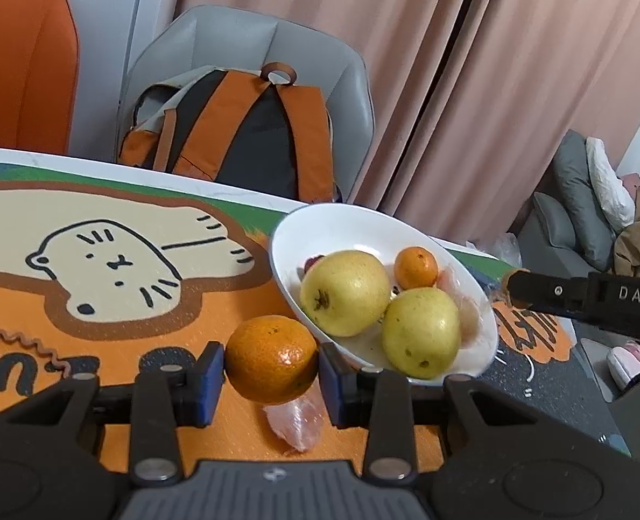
Query: depth from camera for the spot at pixel 2,396
Tell me briefly.
Result: That's 16.3 cm.
Query: ok so the spot at pixel 167,108 and the spot at pixel 44,135, which one is further away from the camera in this shot
Tell me briefly.
Result: It would be the spot at pixel 44,135.
Query: Can you tell if the spot at pixel 576,61 is closer to the camera than the spot at pixel 309,110? (yes/no)
Result: No
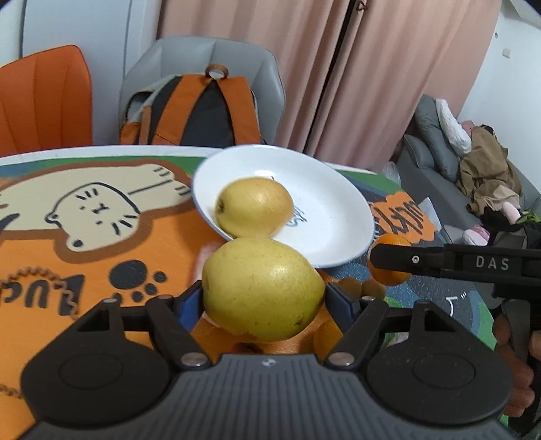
Query: depth from camera for the spot at pixel 374,31
Tell me briefly.
Result: That's 107.3 cm.
Query: ok so the spot at pixel 167,96 and the spot at pixel 228,335, which one is further away from the camera in this shot
Tell me briefly.
Result: It would be the spot at pixel 167,96.
Query: Can you tell if the spot at pixel 185,78 is closer to the camera than the spot at pixel 420,191? (yes/no)
Result: Yes
